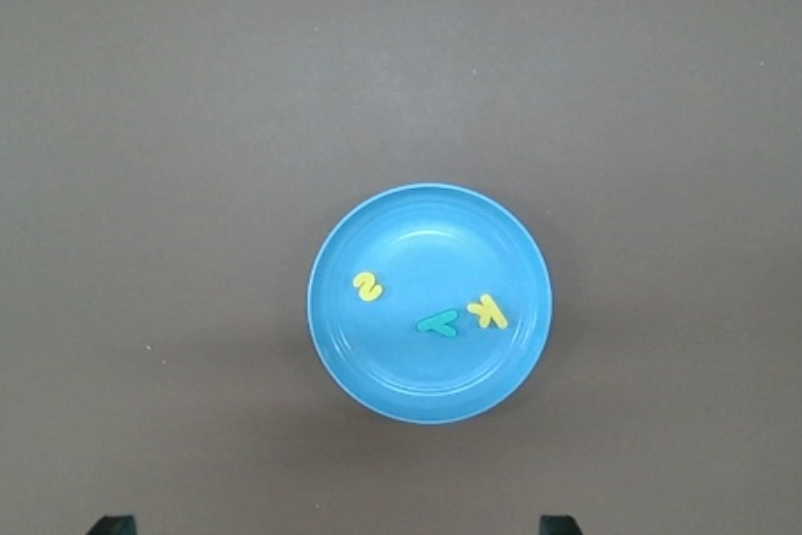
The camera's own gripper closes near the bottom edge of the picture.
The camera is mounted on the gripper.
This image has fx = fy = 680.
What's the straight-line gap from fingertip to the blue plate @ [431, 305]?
~411 mm
